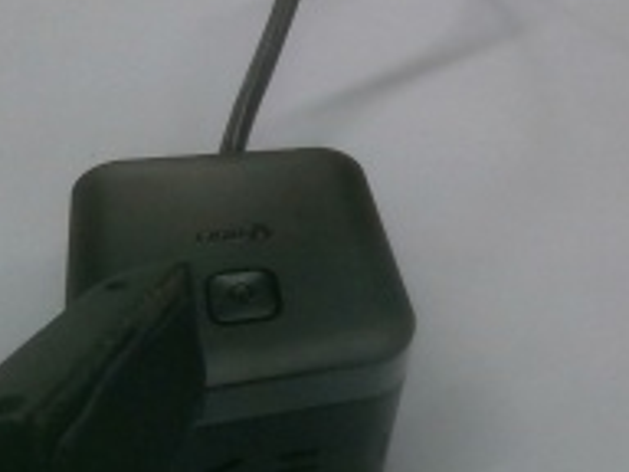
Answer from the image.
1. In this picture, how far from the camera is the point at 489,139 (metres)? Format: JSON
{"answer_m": 0.263}
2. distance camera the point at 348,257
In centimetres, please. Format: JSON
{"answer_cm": 14.0}
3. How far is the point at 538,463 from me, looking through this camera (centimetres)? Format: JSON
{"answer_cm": 17.2}
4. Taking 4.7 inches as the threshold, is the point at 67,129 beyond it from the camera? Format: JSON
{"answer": true}
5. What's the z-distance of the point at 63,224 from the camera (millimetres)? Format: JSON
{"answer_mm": 226}
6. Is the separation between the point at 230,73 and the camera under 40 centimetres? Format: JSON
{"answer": true}
